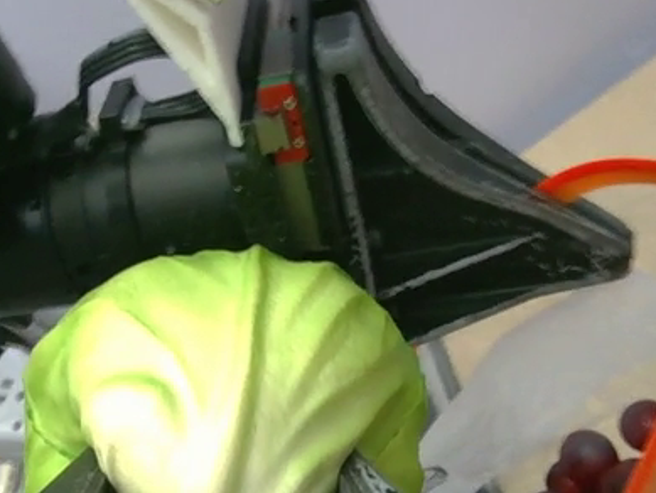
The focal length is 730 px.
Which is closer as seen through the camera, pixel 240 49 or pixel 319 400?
pixel 319 400

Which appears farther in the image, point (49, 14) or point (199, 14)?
point (49, 14)

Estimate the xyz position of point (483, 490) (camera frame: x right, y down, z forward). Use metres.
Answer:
(0.091, 0.145, 0.443)

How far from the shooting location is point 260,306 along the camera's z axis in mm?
126

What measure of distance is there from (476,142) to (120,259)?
104 mm

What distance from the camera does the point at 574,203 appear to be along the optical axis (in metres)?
0.221

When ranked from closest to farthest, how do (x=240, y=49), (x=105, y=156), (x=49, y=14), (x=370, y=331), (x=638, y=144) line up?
(x=370, y=331), (x=240, y=49), (x=105, y=156), (x=49, y=14), (x=638, y=144)

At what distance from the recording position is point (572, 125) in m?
0.589

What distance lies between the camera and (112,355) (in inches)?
4.80

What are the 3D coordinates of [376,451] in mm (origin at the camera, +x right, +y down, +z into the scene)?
(8, 36, 128)

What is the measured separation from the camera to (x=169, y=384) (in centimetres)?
11.6

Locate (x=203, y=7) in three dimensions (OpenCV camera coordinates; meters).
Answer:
(-0.026, -0.048, 0.148)

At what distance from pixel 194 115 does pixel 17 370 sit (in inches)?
11.84

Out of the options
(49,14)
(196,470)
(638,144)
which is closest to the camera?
(196,470)

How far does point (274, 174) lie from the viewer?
17.2 cm

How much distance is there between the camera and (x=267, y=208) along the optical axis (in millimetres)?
177

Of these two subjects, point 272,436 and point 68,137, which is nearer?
point 272,436

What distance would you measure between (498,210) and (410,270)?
29 mm

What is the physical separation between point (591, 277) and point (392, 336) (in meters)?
0.114

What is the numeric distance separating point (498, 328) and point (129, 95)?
1.226 ft

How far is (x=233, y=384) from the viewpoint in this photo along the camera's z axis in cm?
11.4

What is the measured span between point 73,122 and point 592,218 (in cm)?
15.0

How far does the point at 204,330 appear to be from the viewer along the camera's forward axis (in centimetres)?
12.2
